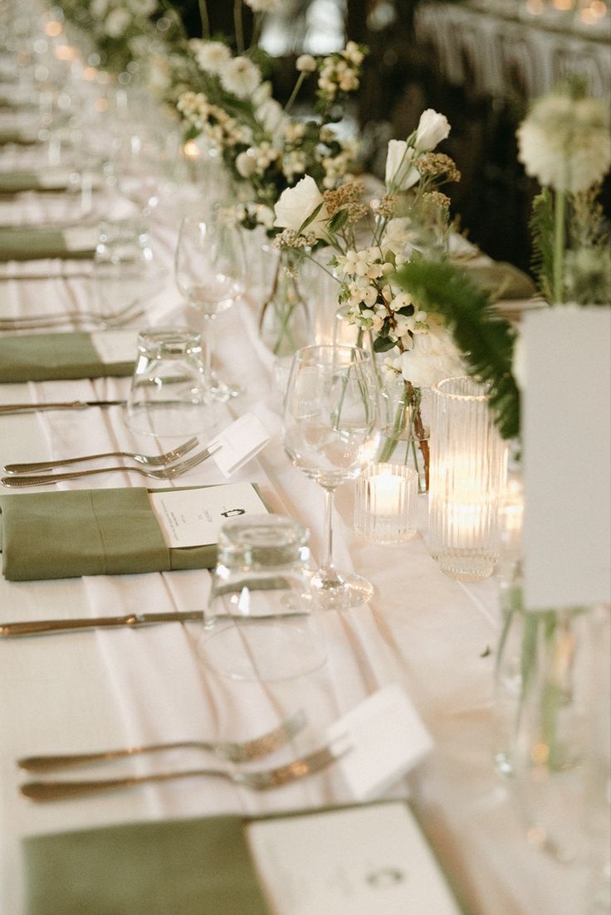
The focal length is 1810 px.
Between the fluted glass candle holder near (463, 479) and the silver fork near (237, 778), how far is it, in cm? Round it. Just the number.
35

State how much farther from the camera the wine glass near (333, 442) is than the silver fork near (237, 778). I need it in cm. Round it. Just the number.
19

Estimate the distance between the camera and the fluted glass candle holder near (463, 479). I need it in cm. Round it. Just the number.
137

